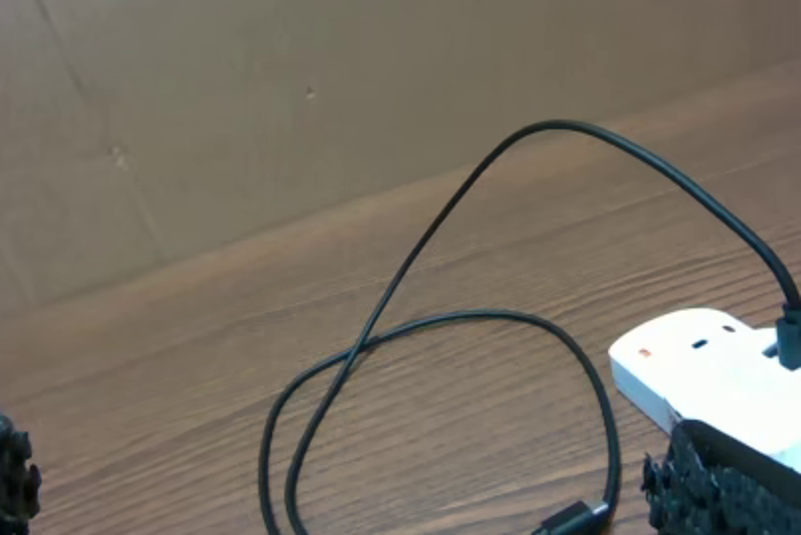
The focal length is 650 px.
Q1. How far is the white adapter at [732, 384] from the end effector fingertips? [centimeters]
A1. 21.2 cm

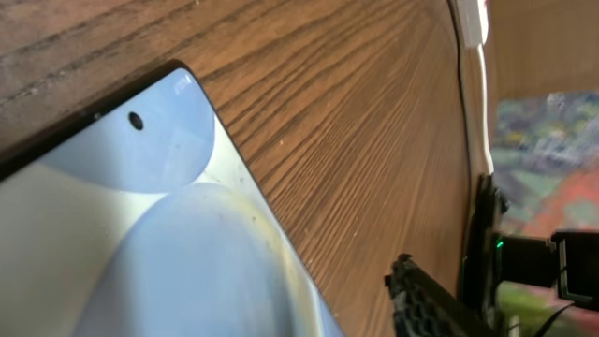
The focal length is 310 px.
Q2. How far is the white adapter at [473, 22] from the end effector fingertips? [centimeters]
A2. 44.8 cm

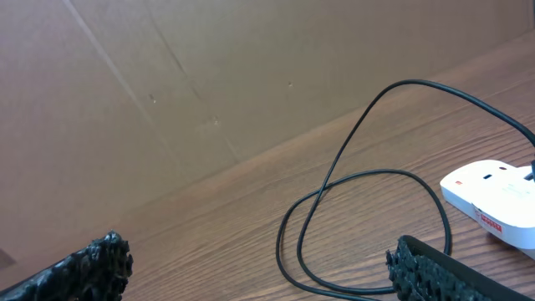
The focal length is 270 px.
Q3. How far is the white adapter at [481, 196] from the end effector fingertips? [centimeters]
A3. 24.3 cm

